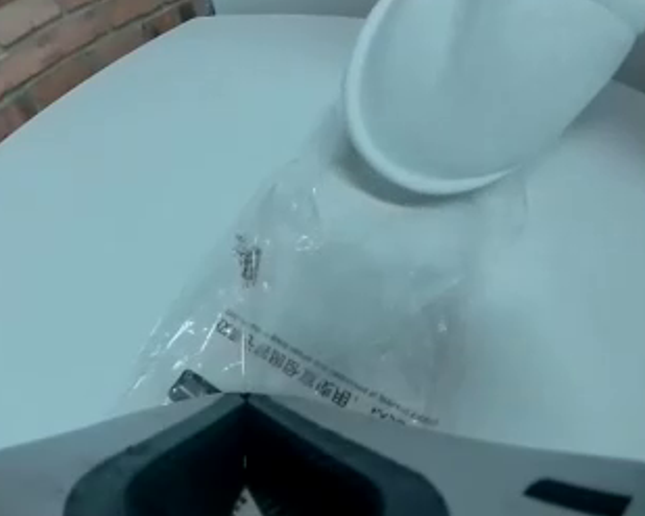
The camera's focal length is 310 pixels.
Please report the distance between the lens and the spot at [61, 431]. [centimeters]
Roughly 10.4 centimeters from the viewpoint.
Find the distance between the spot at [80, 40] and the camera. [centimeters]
It's 34.2 centimeters away.
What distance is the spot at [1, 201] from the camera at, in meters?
Its depth is about 0.199 meters.
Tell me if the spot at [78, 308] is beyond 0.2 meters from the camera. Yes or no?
No.
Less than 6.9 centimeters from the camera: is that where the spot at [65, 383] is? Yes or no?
No.
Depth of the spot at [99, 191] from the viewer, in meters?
Estimated at 0.199 meters.
